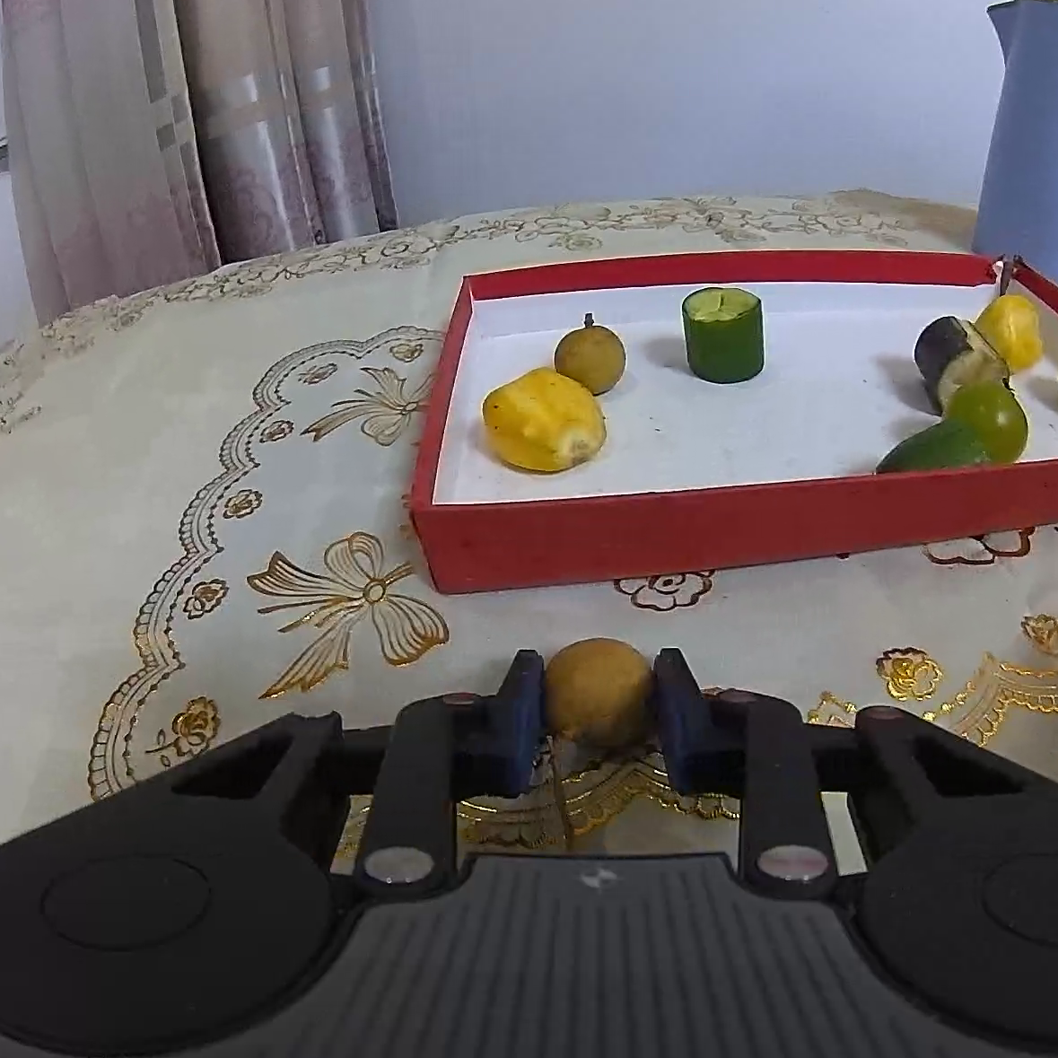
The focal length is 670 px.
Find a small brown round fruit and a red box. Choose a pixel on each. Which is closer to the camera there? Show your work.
Small brown round fruit: at (599, 700), depth ≈ 13.3 cm
Red box: at (783, 520), depth ≈ 18.4 cm
Comparison: 13.3 < 18.4
Closer to the camera: small brown round fruit
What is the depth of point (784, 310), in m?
0.339
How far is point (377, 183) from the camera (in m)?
1.100
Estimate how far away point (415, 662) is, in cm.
18.2
